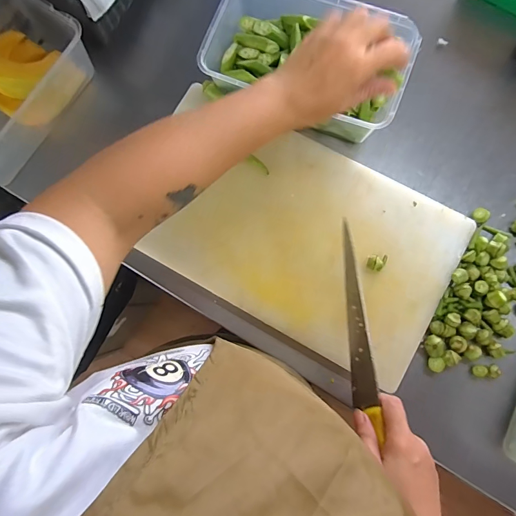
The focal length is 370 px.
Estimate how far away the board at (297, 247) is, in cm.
49.1
